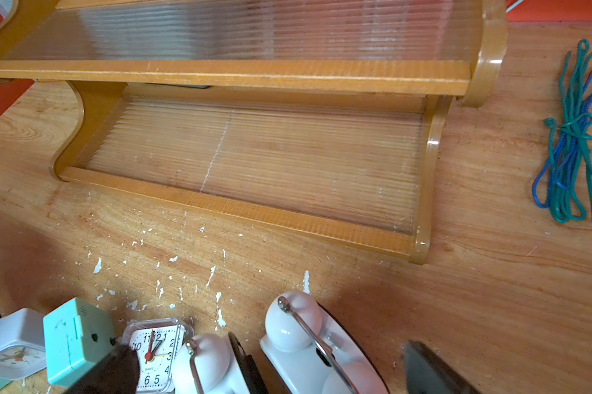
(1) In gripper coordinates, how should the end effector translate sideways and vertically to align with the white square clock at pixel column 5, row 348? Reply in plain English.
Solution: To line the gripper up with the white square clock at pixel column 5, row 348 in its own frame, it should move 23.7 centimeters left and 13.4 centimeters down.
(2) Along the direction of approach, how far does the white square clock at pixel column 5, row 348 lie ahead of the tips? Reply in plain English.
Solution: 10.3 centimeters forward.
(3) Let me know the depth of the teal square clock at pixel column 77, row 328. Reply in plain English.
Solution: The teal square clock at pixel column 77, row 328 sits about 24.1 centimeters away.
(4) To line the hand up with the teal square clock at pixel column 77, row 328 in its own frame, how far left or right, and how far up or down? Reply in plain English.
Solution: Aligning the claw with the teal square clock at pixel column 77, row 328 in the gripper frame takes 16.7 centimeters left and 11.2 centimeters down.
